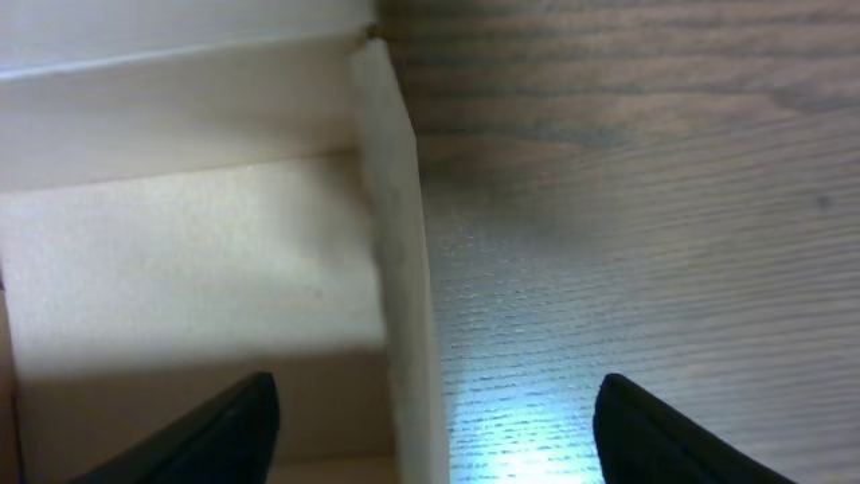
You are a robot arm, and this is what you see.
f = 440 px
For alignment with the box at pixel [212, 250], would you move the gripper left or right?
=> Left
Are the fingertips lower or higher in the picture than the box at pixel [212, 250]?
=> Lower
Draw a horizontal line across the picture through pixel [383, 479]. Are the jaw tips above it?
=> Yes
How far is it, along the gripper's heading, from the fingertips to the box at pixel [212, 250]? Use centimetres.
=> ~9.6 cm
